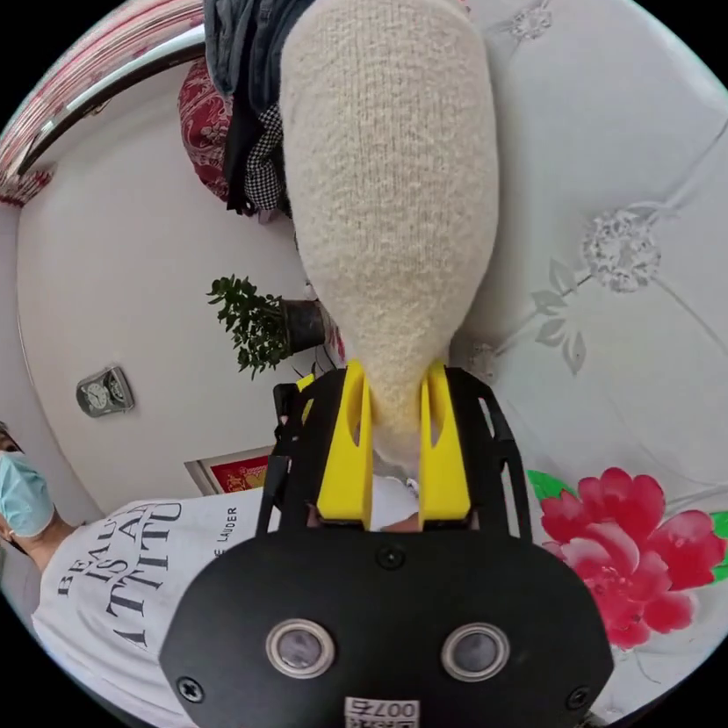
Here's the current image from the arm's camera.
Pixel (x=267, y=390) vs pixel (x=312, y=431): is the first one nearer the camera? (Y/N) N
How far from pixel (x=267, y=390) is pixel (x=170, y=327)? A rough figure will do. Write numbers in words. sixty-eight centimetres
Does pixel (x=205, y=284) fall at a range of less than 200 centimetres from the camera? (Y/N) Y
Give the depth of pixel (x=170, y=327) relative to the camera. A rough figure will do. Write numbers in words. one hundred fifteen centimetres
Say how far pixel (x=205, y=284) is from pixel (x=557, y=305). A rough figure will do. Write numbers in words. one hundred forty-seven centimetres
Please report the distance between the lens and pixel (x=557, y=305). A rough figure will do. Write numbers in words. eight centimetres
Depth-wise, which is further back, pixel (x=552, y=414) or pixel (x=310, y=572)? pixel (x=552, y=414)
